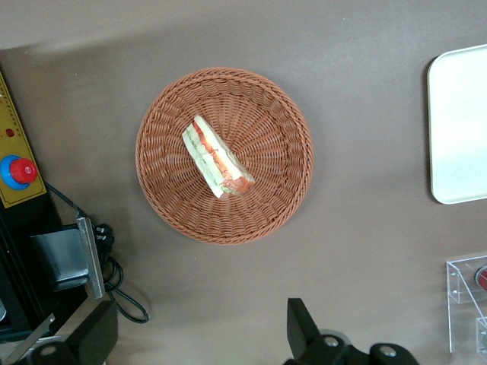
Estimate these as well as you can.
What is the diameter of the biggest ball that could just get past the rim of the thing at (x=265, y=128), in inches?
10.8
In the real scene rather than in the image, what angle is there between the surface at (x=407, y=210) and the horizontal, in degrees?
0
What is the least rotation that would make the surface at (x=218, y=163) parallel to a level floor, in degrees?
39
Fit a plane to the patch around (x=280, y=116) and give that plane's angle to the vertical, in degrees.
28
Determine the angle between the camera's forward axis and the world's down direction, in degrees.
13
